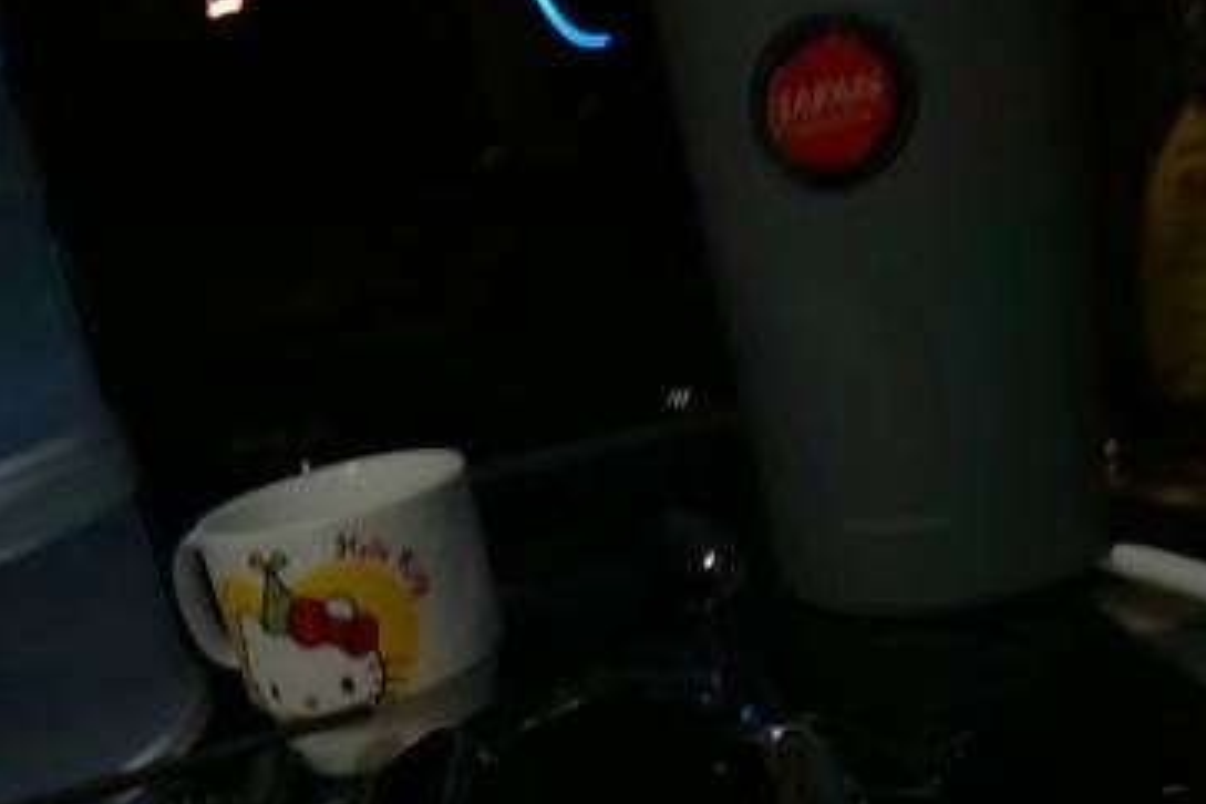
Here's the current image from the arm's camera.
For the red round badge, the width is 4.2cm.
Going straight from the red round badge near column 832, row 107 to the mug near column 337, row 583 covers 19.7cm.
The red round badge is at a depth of 38.6cm.
